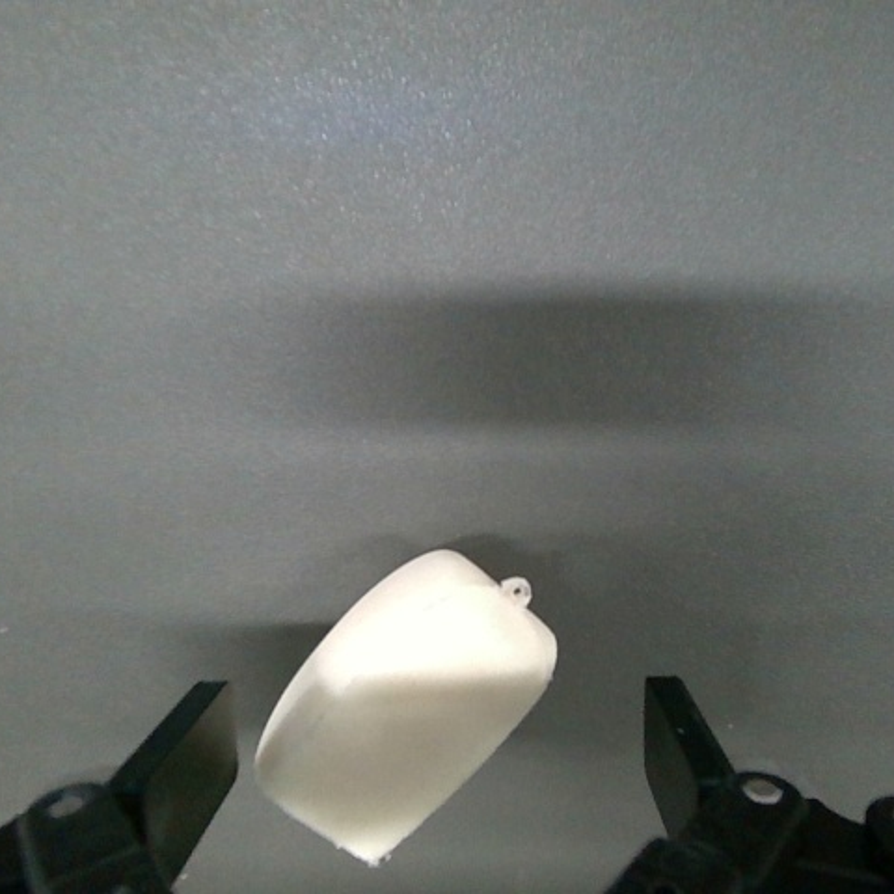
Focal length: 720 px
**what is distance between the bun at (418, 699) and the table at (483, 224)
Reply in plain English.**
They're about 9.8 centimetres apart.

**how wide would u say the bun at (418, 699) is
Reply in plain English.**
Maybe 4.1 centimetres.

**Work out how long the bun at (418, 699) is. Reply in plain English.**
I'd put the bun at (418, 699) at 6.7 centimetres.

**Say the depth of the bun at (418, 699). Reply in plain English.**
The depth is 14.2 centimetres.

